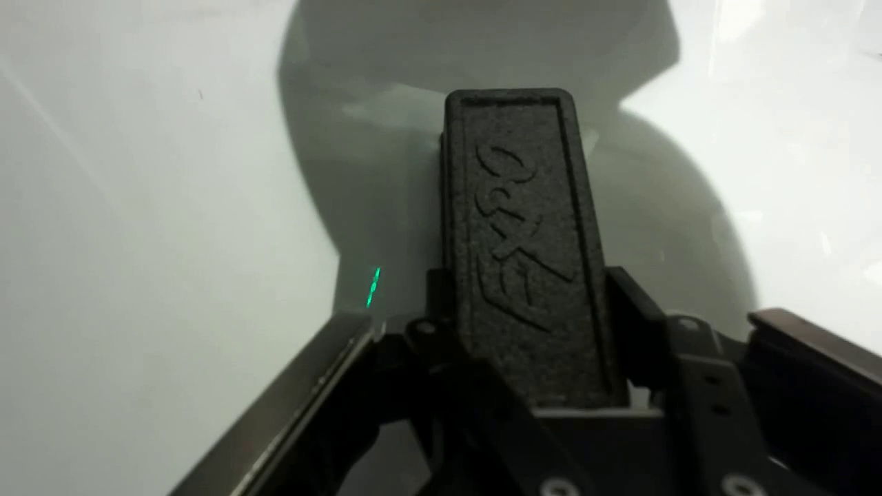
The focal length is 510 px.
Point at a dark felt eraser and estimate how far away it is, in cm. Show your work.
Pixel: (527, 227)
Endpoints: (443, 264), (599, 237)
Size in pixels = √((599 - 443)² + (264 - 237)²) = 158 px
Actual size ≈ 4.9 cm
Depth = focal length · actual size / size in pixels = 510 · 4.9 / 158 = 15.8 cm
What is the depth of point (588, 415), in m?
0.10
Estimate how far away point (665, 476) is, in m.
0.08
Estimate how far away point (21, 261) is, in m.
0.20
